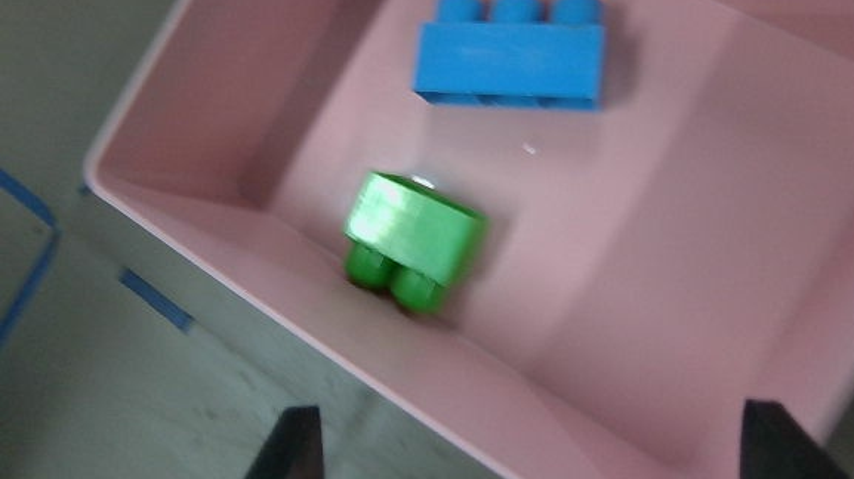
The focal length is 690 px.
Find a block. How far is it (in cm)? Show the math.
Pixel: (508, 59)
Edges: (419, 44), (603, 51)
Span in the image = √((603 - 419)² + (51 - 44)²) = 184 px
True span ≈ 9.5 cm
Distance = focal length × true span / span in the image = 690 × 9.5 / 184 = 35.6 cm
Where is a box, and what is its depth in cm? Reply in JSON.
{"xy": [705, 244], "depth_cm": 34.4}
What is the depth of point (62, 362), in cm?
43.3
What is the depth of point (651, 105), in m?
0.358
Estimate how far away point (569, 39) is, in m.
0.337
